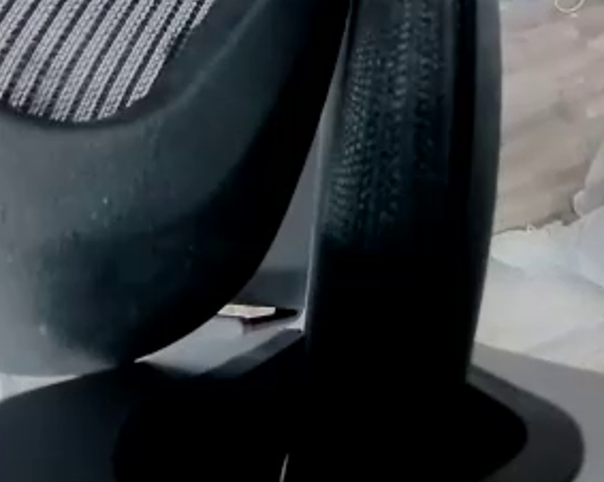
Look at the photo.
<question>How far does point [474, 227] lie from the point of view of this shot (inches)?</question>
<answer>2.6</answer>
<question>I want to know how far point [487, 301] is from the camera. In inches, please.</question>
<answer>31.6</answer>
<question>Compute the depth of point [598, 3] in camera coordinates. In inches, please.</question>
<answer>26.9</answer>
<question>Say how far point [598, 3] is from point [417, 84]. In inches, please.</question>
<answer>58.1</answer>
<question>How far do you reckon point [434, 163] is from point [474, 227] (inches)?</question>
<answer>0.7</answer>
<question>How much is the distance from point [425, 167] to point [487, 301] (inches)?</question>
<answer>35.4</answer>
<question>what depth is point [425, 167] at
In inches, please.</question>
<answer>2.6</answer>
